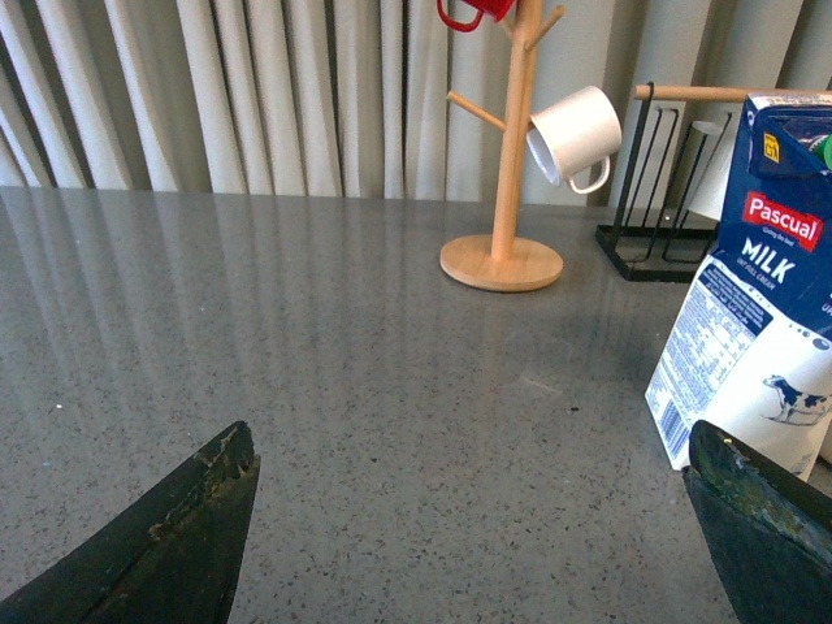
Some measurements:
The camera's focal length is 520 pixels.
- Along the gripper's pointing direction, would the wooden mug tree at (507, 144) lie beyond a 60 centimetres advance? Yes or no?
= No
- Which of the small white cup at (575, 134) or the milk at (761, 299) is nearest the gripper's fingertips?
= milk
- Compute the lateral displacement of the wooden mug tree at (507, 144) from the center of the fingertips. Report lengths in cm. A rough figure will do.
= right 8
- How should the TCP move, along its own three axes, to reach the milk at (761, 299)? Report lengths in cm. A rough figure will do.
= right 16, then down 5, then forward 15
